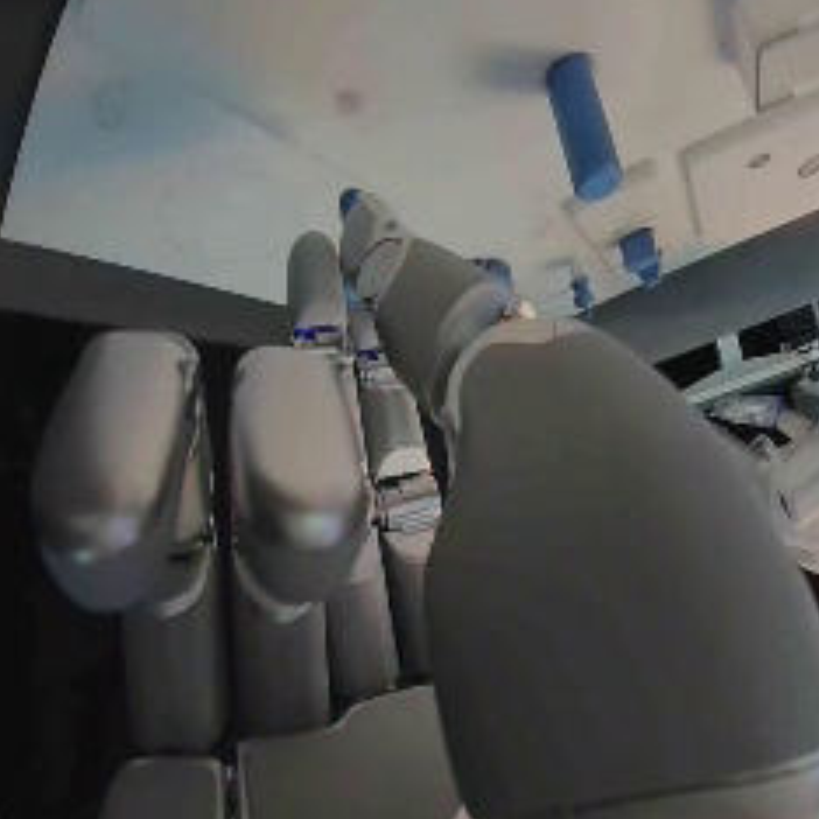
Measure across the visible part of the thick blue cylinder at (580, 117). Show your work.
Actual span ≈ 4.3 cm
Edge pixels: (564, 57), (602, 199)
Apparent span = √((602 − 564)² + (199 − 57)²) = 147 px
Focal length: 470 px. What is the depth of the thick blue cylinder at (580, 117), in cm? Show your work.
Depth = focal length × actual span ÷ apparent span = 470 × 4.3 ÷ 147 = 13.7 cm
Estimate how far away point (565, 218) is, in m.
0.26
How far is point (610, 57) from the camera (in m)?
0.15
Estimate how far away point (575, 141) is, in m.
0.14
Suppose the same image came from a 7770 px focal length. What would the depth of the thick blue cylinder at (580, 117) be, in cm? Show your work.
Depth = focal length × actual span ÷ apparent span = 7770 × 4.3 ÷ 147 = 227.3 cm
